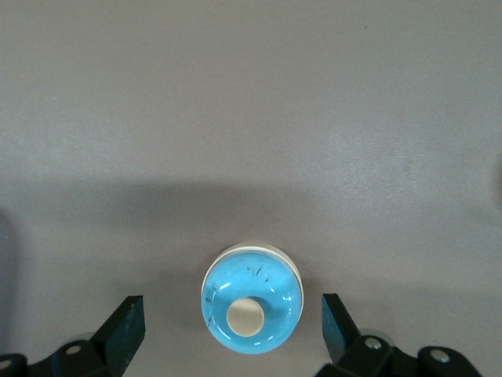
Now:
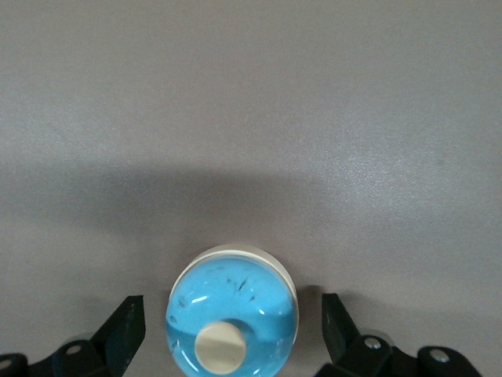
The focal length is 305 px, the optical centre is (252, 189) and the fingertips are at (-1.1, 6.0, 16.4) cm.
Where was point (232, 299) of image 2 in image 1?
[251, 281]
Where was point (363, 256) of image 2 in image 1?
[351, 245]
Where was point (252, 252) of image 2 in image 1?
[265, 247]
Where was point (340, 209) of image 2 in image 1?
[330, 210]
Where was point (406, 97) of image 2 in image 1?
[377, 118]
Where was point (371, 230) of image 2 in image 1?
[356, 225]
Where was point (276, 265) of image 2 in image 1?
[283, 256]
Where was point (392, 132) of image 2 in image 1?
[368, 147]
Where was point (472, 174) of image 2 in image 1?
[433, 176]
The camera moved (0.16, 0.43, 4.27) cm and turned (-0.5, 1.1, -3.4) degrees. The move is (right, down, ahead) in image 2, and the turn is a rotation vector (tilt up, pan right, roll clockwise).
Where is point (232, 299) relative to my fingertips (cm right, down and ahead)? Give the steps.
In image 1: (251, 281)
Lens distortion: small
With the camera's turn undone = (251, 281) rotated by (0.5, -1.1, 3.4) degrees = (240, 278)
Disparity in y = 278 - 299 = -21 px
Pixels from centre = 278 - 189 = 89 px
Depth = (focal length * move down - pixels from centre * move ahead) / disparity = (305 * 0.43 - 89 * 4.27) / (-21) = (131.15 - 380.03) / (-21) = -248.88 / (-21) = 11.9 cm
Right of the camera = (x - centre x) * depth / focal length = (232 - 252) * 11.9 / 305 = -0.8 cm
Down from the camera = (y - centre y) * depth / focal length = (299 - 189) * 11.9 / 305 = 4.3 cm
Offset = (right, down, depth) - fingertips = (-0.8, 4.3, 11.9) - (-1.1, 6.0, 16.4) = (0.3, -1.7, -4.5) cm
Between the fingers? no
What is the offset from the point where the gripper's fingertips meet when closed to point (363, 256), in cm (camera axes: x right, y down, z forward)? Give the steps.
In image 1: (351, 245)
Lens distortion: small
With the camera's turn undone = (351, 245) rotated by (0.5, -1.1, 3.4) degrees = (341, 247)
Disparity in x = 341 - 363 = -22 px
Pixels from centre = 341 - 252 = 89 px
Depth = (focal length * move right - pixels from centre * move ahead) / disparity = (305 * 0.16 - 89 * 4.27) / (-22) = (48.8 - 380.03) / (-22) = -331.23 / (-22) = 15.1 cm
Right of the camera = (x - centre x) * depth / focal length = (363 - 252) * 15.1 / 305 = 5.5 cm
Down from the camera = (y - centre y) * depth / focal length = (256 - 189) * 15.1 / 305 = 3.3 cm
Offset = (right, down, depth) - fingertips = (5.5, 3.3, 15.1) - (-1.1, 6.0, 16.4) = (6.6, -2.7, -1.3) cm
Between the fingers? no
